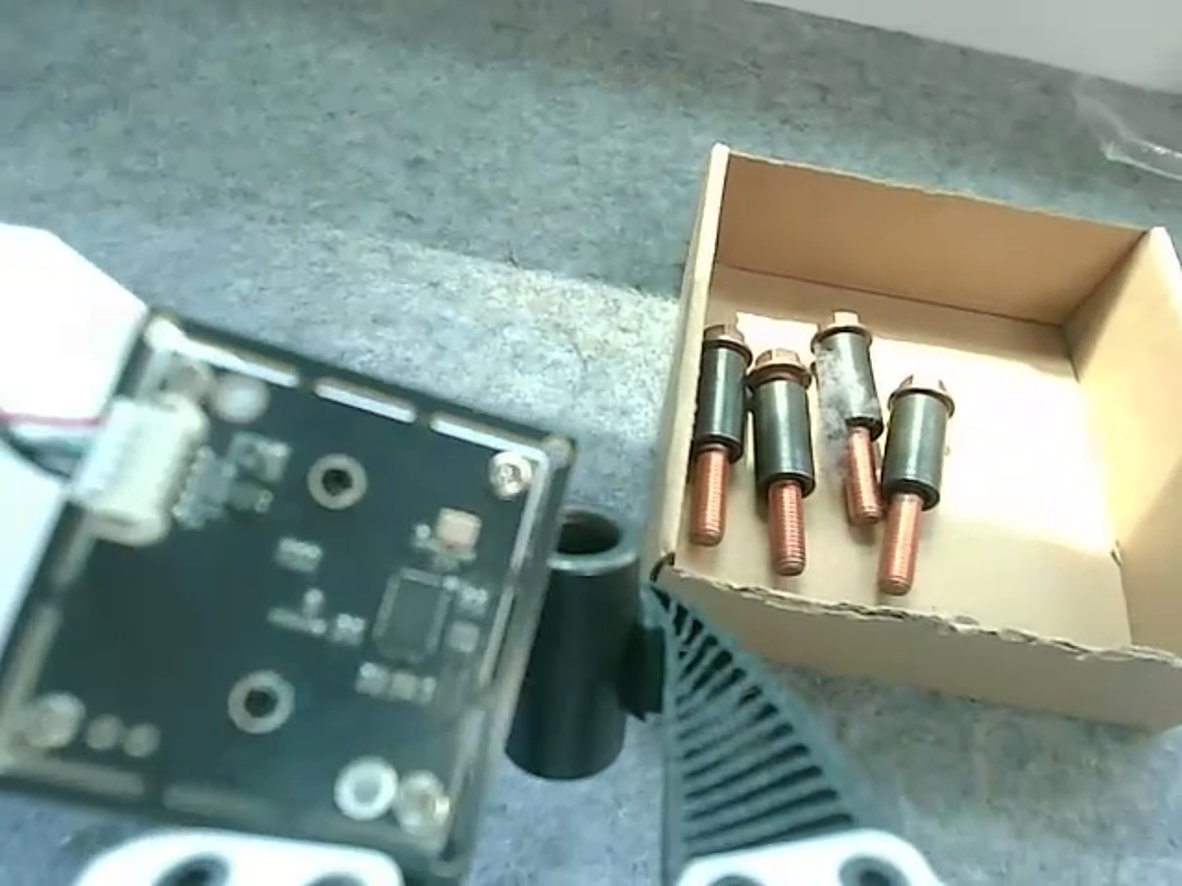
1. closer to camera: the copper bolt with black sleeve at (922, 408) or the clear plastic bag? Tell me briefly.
The copper bolt with black sleeve is closer.
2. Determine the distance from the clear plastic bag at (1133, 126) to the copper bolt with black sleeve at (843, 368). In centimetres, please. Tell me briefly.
I get 26.0 cm.
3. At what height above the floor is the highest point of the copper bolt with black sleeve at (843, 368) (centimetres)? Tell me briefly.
Its top is 2.0 cm up.
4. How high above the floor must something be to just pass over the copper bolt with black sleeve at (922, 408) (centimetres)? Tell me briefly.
It reaches 2.0 cm.
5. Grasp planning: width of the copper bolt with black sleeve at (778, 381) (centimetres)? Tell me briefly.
I'd say 1.7 cm.
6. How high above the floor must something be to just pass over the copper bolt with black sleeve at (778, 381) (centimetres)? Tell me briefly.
It reaches 2.0 cm.
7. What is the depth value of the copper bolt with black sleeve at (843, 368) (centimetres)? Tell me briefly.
Somewhere near 26.7 cm.
